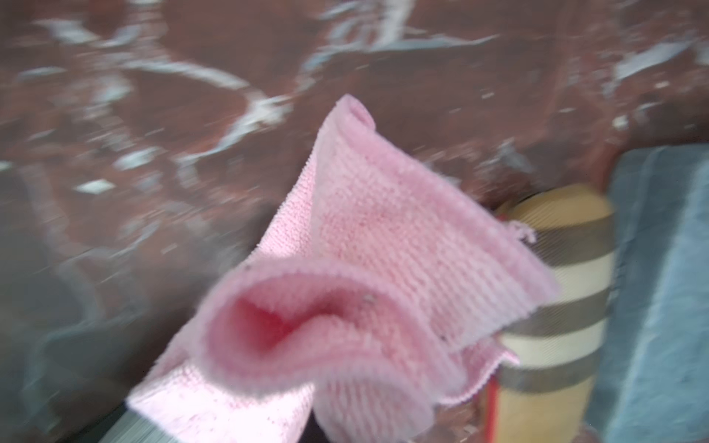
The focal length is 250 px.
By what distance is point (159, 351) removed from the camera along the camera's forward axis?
0.168m

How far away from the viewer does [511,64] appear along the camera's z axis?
0.120 m

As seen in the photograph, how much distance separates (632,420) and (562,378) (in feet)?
0.208

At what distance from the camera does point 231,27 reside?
0.116 meters

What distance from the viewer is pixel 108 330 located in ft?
0.535

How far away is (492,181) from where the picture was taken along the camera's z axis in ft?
0.448

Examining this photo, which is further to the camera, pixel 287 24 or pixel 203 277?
pixel 203 277

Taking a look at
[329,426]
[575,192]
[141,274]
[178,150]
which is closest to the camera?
[329,426]

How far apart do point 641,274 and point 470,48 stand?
13.4 cm

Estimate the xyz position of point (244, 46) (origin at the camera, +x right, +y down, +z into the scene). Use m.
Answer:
(-0.050, -0.076, 0.118)

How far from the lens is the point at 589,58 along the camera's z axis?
0.120 metres

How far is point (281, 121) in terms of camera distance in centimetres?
12.7

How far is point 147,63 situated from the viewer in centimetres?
11.9

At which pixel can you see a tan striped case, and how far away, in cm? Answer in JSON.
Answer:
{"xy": [556, 306], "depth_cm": 11.4}

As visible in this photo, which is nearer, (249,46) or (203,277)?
(249,46)

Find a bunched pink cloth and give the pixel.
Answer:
[364, 268]

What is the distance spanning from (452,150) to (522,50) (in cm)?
5.2

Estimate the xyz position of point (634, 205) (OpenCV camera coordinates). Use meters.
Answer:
(0.143, -0.006, 0.124)
